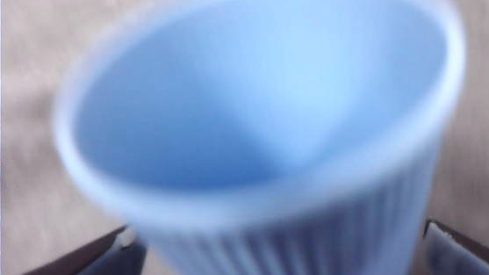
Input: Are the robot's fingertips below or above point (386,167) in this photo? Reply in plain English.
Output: The robot's fingertips appear below point (386,167) in the photo.
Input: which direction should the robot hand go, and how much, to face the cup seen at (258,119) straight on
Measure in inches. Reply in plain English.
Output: 0.4 inches left and 1.4 inches up should do it.
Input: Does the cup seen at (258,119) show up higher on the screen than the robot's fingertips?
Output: Yes.
